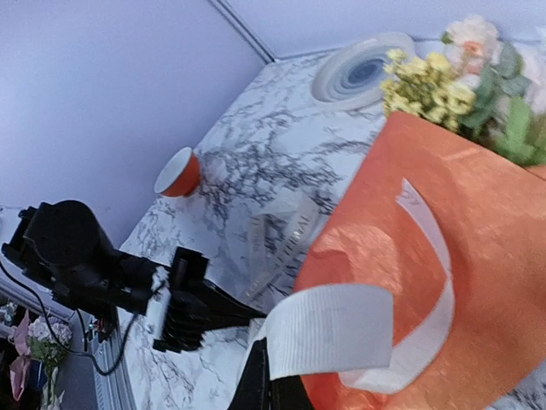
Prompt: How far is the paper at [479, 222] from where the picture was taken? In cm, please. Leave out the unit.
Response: 15.4

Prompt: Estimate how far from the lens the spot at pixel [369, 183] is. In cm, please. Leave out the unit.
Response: 23.4

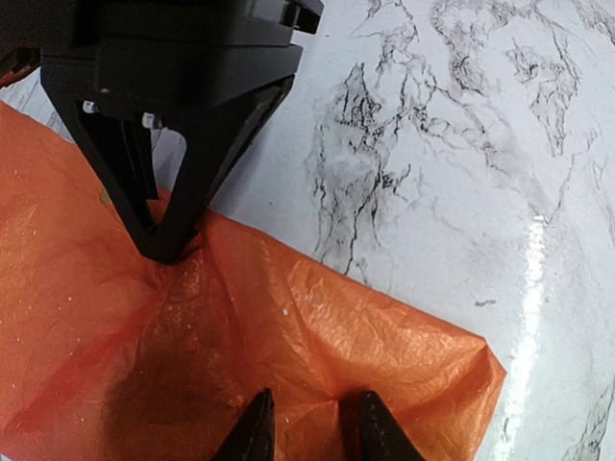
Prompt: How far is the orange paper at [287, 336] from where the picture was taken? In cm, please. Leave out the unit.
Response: 9.3

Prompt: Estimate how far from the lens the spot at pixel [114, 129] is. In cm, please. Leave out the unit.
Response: 8.6

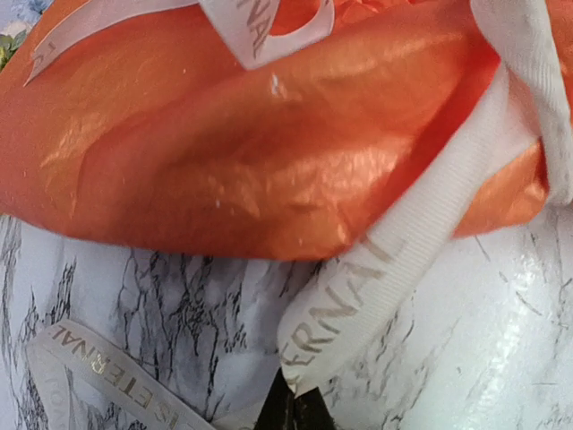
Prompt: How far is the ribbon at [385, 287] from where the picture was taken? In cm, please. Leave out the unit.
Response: 7.6

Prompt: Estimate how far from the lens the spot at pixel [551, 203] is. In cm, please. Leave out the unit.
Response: 8.4

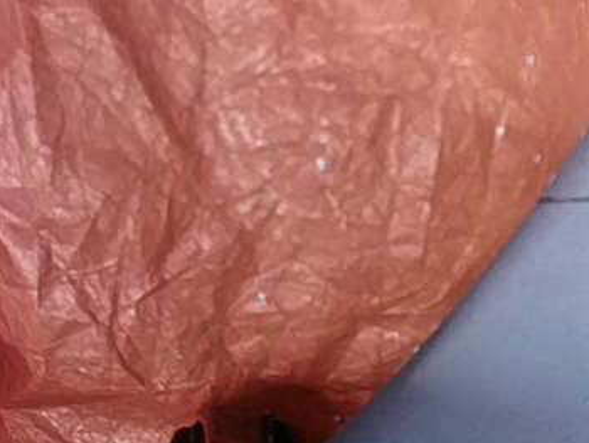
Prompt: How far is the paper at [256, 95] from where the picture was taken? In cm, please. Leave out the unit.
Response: 8.8

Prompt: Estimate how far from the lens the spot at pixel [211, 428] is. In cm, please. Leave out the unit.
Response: 10.1

